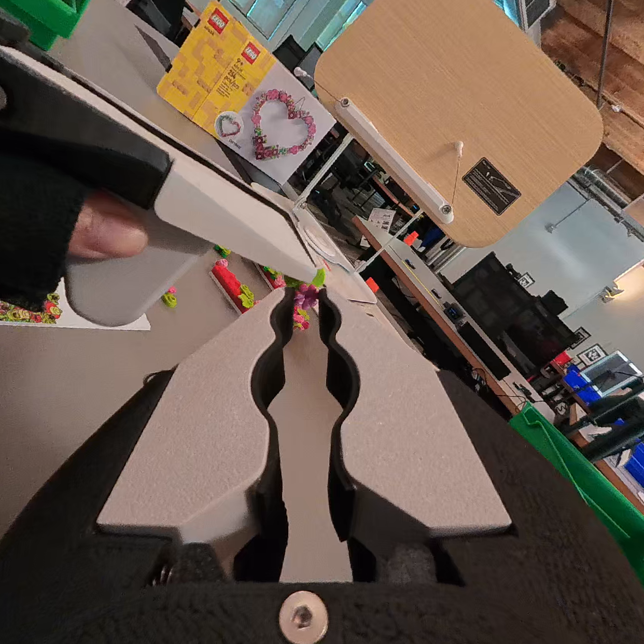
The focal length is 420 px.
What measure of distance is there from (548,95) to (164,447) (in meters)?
0.642

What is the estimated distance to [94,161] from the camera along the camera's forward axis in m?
0.095

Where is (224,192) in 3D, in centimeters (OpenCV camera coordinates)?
(-2.8, -3.7, 11.8)

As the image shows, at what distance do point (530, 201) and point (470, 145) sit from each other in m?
0.106

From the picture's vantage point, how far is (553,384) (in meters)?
3.613

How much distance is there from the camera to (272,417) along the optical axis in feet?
0.901

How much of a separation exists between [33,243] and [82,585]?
7.5cm

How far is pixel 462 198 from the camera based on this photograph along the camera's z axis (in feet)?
1.828

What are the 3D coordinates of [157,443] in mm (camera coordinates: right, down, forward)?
(-31, 23, 77)

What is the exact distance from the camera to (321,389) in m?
0.353

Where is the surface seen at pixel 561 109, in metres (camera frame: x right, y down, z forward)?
(0.299, -0.270, 0.543)

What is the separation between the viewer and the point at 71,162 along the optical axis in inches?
3.73

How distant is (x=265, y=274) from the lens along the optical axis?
41.9cm

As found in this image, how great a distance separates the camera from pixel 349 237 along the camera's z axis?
4958 millimetres

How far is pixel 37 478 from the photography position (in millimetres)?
151

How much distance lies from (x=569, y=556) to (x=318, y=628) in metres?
0.038
